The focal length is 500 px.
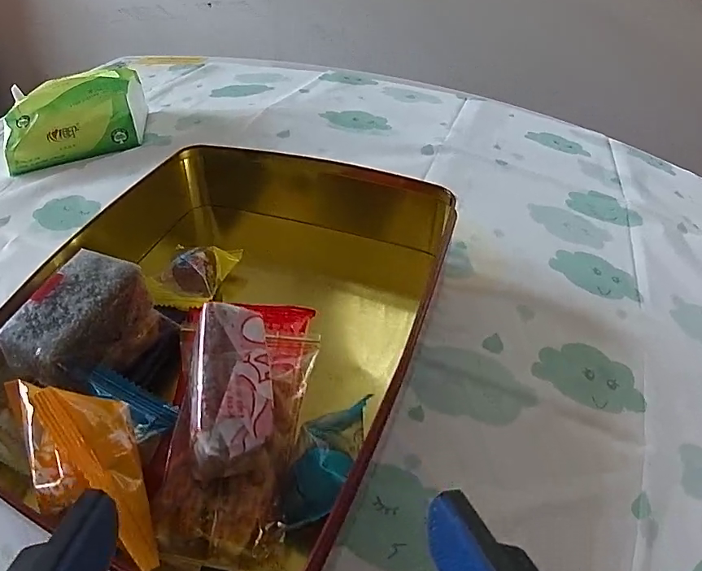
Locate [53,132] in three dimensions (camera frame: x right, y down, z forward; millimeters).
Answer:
(-259, -149, 379)

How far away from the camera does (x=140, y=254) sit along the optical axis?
0.286 meters

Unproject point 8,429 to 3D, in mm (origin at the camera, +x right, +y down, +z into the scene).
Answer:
(-140, 56, 164)

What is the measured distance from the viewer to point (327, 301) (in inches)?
10.80

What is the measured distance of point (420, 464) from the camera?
0.658 feet

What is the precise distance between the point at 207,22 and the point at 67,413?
4.734ft

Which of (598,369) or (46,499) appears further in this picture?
(598,369)

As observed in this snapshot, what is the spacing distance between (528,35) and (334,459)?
1.134 m

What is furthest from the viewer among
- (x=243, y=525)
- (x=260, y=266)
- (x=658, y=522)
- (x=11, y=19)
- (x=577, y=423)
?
(x=11, y=19)

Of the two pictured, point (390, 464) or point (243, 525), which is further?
point (390, 464)

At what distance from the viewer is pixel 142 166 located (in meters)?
0.389

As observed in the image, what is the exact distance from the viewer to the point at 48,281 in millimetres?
182

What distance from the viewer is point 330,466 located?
16.1 cm

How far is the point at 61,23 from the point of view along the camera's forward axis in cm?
144.5

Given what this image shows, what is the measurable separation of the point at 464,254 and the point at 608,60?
0.967 m

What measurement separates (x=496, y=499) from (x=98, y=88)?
44.2cm

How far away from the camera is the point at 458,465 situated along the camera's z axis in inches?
7.89

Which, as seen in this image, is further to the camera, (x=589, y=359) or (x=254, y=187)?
(x=254, y=187)

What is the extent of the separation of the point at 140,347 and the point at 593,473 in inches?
8.43

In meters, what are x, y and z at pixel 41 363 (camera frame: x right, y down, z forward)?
(-0.113, 0.026, 0.157)

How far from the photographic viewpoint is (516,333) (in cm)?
26.2

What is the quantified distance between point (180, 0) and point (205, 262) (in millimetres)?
1383

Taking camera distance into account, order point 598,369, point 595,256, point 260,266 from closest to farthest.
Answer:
1. point 598,369
2. point 260,266
3. point 595,256
